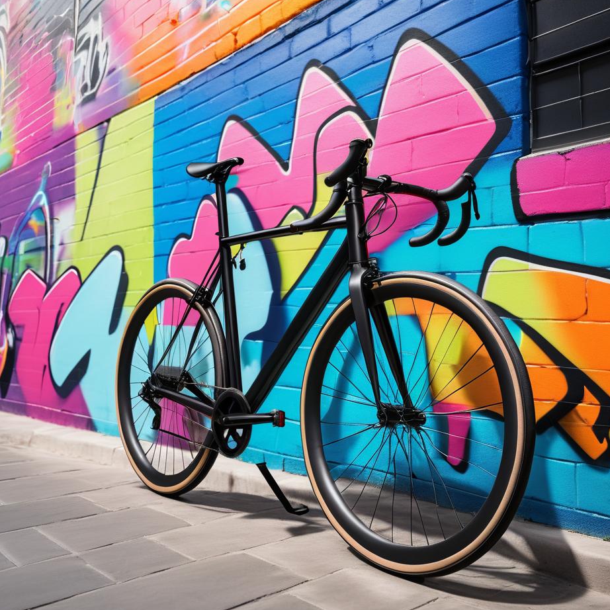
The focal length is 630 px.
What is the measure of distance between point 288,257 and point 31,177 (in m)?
3.84

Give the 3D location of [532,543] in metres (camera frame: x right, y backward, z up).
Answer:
(0.75, -2.07, -0.78)

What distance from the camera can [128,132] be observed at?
180 inches

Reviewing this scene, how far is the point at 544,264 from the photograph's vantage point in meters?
2.23

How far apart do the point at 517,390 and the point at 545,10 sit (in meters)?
1.52

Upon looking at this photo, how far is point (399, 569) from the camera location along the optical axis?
1892 mm

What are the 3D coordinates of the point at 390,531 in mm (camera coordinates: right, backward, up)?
(316, -2339, -844)

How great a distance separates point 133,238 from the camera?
14.5 ft

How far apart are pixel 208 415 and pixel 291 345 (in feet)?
1.66

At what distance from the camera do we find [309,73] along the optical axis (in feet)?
10.5

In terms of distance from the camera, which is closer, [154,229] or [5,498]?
[5,498]

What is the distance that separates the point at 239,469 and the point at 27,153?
443cm

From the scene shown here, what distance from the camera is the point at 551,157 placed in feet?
7.30

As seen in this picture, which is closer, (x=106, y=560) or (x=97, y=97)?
(x=106, y=560)

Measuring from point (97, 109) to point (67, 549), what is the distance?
12.4ft

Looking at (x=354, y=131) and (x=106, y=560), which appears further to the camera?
(x=354, y=131)

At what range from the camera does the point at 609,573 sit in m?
1.86

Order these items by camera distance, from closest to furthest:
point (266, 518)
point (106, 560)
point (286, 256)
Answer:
1. point (106, 560)
2. point (266, 518)
3. point (286, 256)

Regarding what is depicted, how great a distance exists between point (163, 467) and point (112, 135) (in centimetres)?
260

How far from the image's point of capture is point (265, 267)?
3363 millimetres

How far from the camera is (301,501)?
282cm

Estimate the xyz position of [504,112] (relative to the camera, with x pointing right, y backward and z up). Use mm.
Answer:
(756, -2375, 731)

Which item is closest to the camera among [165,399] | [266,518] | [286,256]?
[266,518]
